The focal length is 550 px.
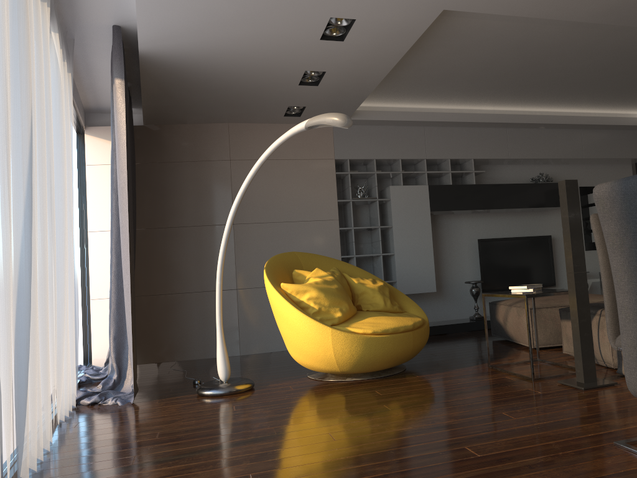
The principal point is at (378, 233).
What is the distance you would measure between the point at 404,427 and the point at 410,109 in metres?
4.50

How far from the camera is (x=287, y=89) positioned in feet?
16.5

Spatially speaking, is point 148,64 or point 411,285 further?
point 411,285

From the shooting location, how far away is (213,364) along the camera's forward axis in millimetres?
5284

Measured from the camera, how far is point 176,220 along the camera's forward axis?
5782mm

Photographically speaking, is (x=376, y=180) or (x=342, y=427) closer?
(x=342, y=427)

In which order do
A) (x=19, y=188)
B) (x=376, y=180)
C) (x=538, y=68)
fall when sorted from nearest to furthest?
1. (x=19, y=188)
2. (x=538, y=68)
3. (x=376, y=180)

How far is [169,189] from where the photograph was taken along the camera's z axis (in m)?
5.80

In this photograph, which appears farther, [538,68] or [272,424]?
[538,68]

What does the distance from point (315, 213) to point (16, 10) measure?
13.0 feet

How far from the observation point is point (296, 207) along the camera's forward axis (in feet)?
20.0

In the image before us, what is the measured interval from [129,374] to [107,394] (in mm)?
234

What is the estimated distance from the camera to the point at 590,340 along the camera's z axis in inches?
132

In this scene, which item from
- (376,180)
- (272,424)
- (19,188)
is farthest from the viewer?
(376,180)

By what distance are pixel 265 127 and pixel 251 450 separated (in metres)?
4.20

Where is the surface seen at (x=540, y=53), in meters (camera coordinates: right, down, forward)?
(1.50, -1.67, 5.08)

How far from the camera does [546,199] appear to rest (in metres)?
7.08

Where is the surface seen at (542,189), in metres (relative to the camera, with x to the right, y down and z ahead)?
(2.12, -0.57, 7.07)

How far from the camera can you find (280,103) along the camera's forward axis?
5.39 metres

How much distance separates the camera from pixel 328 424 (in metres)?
2.86

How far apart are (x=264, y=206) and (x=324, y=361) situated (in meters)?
2.63

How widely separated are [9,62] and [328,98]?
10.9 ft

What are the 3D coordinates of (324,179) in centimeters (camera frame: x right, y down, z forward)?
(-61, -61, 621)
